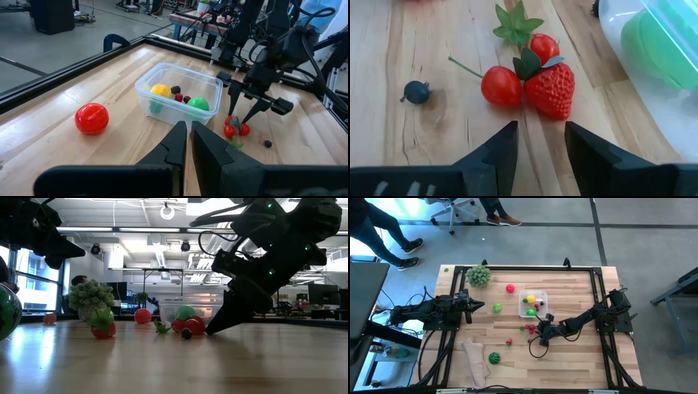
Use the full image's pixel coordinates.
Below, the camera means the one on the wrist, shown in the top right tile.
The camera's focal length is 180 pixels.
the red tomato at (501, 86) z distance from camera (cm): 10.2
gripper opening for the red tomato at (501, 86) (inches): 1.0
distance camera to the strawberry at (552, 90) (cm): 10.2
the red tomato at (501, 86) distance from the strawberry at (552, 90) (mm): 30
